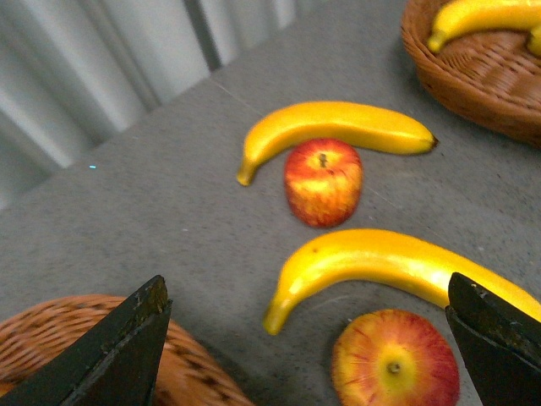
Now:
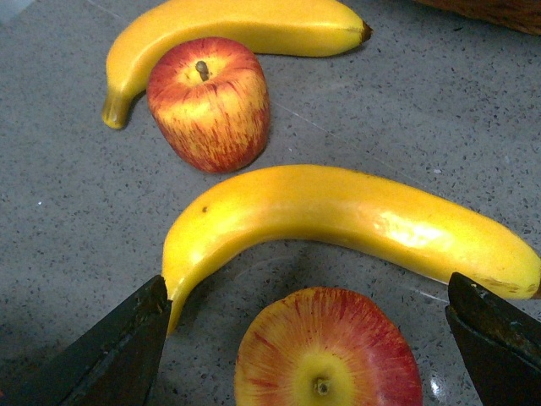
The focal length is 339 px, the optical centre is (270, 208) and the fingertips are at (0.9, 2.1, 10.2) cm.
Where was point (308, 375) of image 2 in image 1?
[387, 358]
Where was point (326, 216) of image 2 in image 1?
[399, 267]
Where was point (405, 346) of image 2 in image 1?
[450, 351]
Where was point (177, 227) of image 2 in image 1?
[293, 260]
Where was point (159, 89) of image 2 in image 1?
[293, 168]
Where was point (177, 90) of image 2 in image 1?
[307, 171]
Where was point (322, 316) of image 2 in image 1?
[398, 323]
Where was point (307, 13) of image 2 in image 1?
[393, 125]
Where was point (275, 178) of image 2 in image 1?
[365, 236]
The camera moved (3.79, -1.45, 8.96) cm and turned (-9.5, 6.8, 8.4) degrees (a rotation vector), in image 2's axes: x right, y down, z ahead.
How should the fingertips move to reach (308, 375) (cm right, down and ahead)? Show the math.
Same point in image 1: (387, 358)
Lens distortion: small
Without the rotation = (387, 358) rotated by (9.5, -6.8, -8.4) degrees = (354, 277)
Parallax in y = 277 − 375 = -98 px
Pixels from centre = 277 − 208 = 69 px
Depth = (focal length × move down − pixels from centre × move ahead) ÷ parallax = (339 × (-1.45) − 69 × 8.96) ÷ (-98) = (-491.55 − 618.24) ÷ (-98) = -1109.79 ÷ (-98) = 11.3 cm
Right of the camera = (x − centre x) × depth ÷ focal length = (308 − 270) × 11.3 ÷ 339 = 1.3 cm
Down from the camera = (y − centre y) × depth ÷ focal length = (375 − 208) × 11.3 ÷ 339 = 5.6 cm
Offset = (right, down, depth) − fingertips = (1.3, 5.6, 11.3) − (0.9, 2.1, 10.2) = (0.4, 3.5, 1.1) cm
Between the fingers? no
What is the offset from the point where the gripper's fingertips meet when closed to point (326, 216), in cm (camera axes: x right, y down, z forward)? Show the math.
Same point in image 1: (399, 267)
Lens distortion: small
Without the rotation = (399, 267) rotated by (9.5, -6.8, -8.4) degrees = (357, 194)
Parallax in x = 357 − 326 = 31 px
Pixels from centre = 357 − 270 = 87 px
Depth = (focal length × move right − pixels from centre × move ahead) ÷ parallax = (339 × 3.79 − 87 × 8.96) ÷ 31 = (1284.81 − 779.52) ÷ 31 = 505.29 ÷ 31 = 16.3 cm
Right of the camera = (x − centre x) × depth ÷ focal length = (326 − 270) × 16.3 ÷ 339 = 2.7 cm
Down from the camera = (y − centre y) × depth ÷ focal length = (216 − 208) × 16.3 ÷ 339 = 0.4 cm
Offset = (right, down, depth) − fingertips = (2.7, 0.4, 16.3) − (0.9, 2.1, 10.2) = (1.8, -1.7, 6.1) cm
Between the fingers? no
